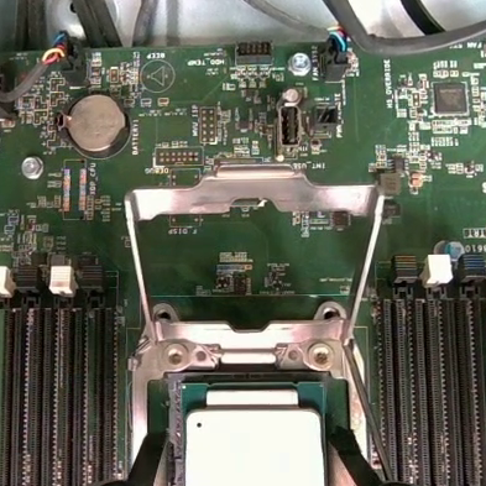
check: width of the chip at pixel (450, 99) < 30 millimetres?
yes

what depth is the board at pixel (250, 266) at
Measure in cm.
16.5 centimetres

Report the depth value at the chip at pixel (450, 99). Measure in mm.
168 millimetres

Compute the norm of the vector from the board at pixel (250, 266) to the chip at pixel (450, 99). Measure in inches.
3.5 inches

